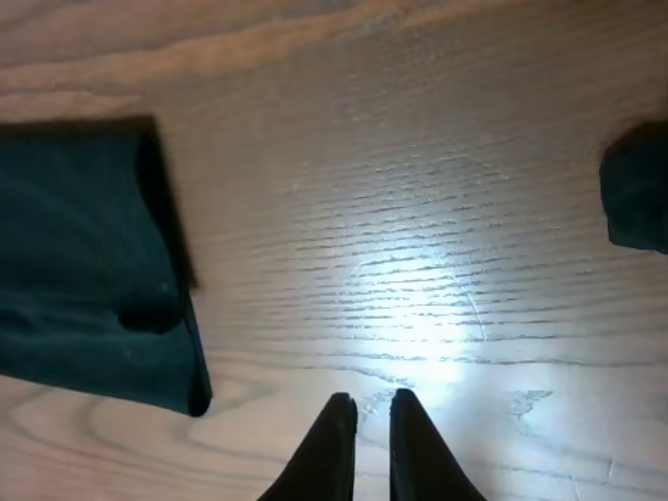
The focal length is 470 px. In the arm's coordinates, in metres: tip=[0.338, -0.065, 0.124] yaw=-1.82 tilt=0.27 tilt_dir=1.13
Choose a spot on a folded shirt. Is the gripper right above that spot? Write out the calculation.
Folded shirt: at (46, 259)
Going straight down, the gripper lands at: (451, 227)
Offset right in the image: about -0.249 m
Offset up in the image: about -0.041 m
Image right, in the arm's axes = (cos(yaw), sin(yaw)) = (cos(-1.82), sin(-1.82)) = (-0.247, -0.969)
Image up, in the arm's axes = (-sin(yaw), cos(yaw)) = (0.969, -0.247)
Move = offset right * image right + offset up * image up = -0.249 * (-0.247, -0.969) + (-0.041) * (0.969, -0.247) = (0.022, 0.251) m
Goal = tip + move = (0.338, -0.065) + (0.022, 0.251) = (0.360, 0.186) m
Distance to move = sqrt(0.022^2 + 0.251^2) = 0.252 m
Lined up (within 0.02 m)? 0.252 >= 0.02, so no
